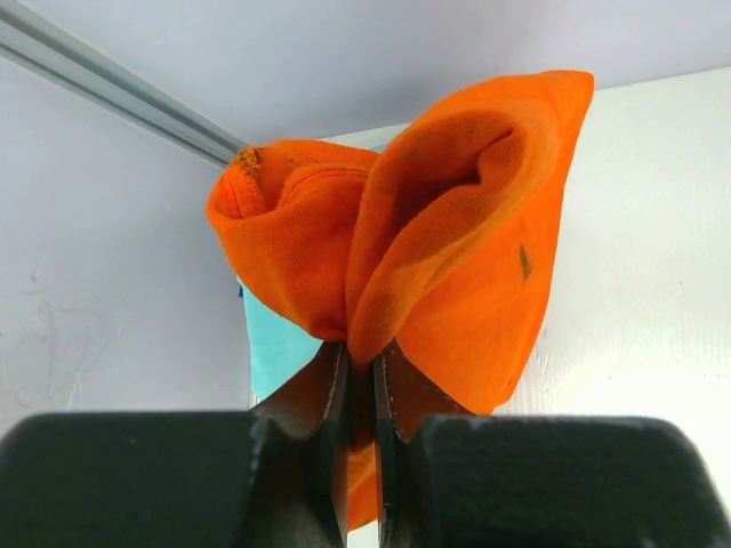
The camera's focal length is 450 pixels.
Input: What is the direct line distance between the teal t-shirt seen at column 268, row 343 and point column 41, row 220?
Output: roughly 19.6 centimetres
Input: Need depth of point column 202, row 202 from the camera.
Output: Point column 202, row 202 sits about 44.9 centimetres away.
Input: quick check: point column 203, row 360 or point column 41, row 220 closer to cam?
Output: point column 41, row 220
Input: How far is point column 523, row 72 from me, looking through this camera?
Output: The camera is 36.0 centimetres from point column 523, row 72.
Input: Checking: how far is point column 570, row 274 from my camera right now?
Output: That's 38.1 centimetres.
Input: Tell which is farther away: the teal t-shirt seen at column 268, row 343 or point column 49, row 393.
Output: The teal t-shirt seen at column 268, row 343 is further.
Input: Point column 23, row 480 — depth?
Output: Somewhere near 3.0 centimetres.
